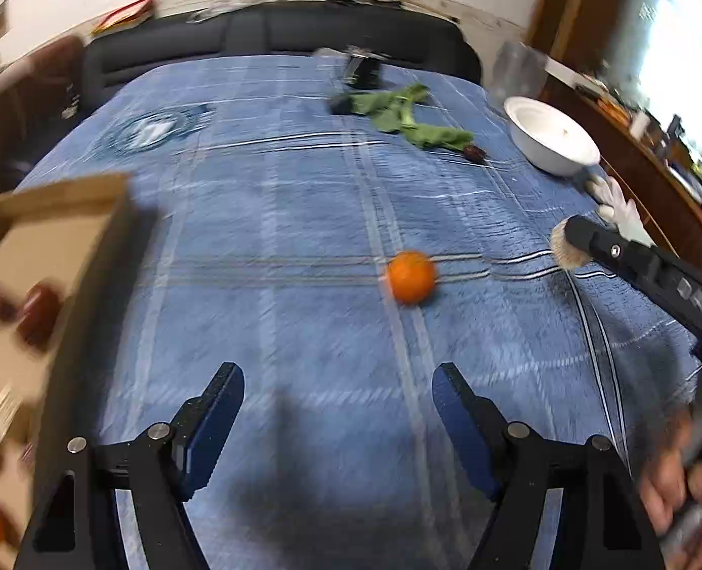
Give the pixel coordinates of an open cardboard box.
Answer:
[55, 207]

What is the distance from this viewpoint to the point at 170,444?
65mm

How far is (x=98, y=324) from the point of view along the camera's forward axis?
14.0 centimetres

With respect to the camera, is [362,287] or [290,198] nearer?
[362,287]

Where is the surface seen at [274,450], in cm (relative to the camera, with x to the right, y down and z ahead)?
(-3.4, 7.5, 12.4)

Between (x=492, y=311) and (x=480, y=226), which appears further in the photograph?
(x=480, y=226)

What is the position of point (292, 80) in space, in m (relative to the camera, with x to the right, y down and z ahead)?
(-0.087, -0.316, 0.398)

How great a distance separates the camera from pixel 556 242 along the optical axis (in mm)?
156

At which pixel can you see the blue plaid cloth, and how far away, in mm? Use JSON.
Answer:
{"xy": [289, 226], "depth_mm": 205}

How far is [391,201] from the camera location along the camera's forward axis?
0.772 ft

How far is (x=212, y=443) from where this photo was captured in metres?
0.076

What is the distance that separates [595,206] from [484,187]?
0.629 feet

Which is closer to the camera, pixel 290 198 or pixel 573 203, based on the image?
pixel 290 198

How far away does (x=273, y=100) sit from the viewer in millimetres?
340

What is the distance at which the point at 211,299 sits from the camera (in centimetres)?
16.6

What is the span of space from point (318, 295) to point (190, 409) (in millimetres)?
108

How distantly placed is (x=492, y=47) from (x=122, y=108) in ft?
5.068

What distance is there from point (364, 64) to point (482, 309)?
385mm

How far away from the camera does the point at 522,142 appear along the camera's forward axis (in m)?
0.325
